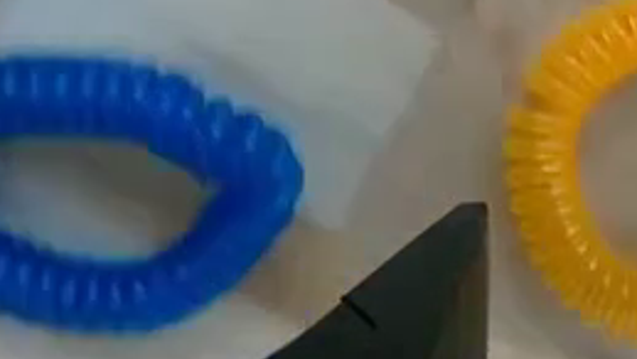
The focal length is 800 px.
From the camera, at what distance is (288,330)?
0.409 ft

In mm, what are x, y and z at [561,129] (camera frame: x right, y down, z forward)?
(33, -7, 104)

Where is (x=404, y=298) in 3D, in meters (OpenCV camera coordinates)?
(0.008, 0.011, 0.076)

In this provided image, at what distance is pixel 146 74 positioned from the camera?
11.0 centimetres

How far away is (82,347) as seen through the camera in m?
0.132

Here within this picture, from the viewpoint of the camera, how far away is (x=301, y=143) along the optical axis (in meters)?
0.116

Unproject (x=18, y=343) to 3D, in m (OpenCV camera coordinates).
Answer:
(-0.042, 0.023, 0.133)

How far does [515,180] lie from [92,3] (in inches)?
2.47

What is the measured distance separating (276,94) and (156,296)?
3.2 centimetres

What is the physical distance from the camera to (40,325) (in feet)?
0.405

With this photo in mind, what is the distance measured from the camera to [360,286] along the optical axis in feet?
0.264

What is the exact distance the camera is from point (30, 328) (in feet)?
0.433

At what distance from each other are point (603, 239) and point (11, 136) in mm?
85

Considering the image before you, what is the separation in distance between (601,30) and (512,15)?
0.012 meters

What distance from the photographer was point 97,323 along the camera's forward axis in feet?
0.398

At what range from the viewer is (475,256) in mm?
87
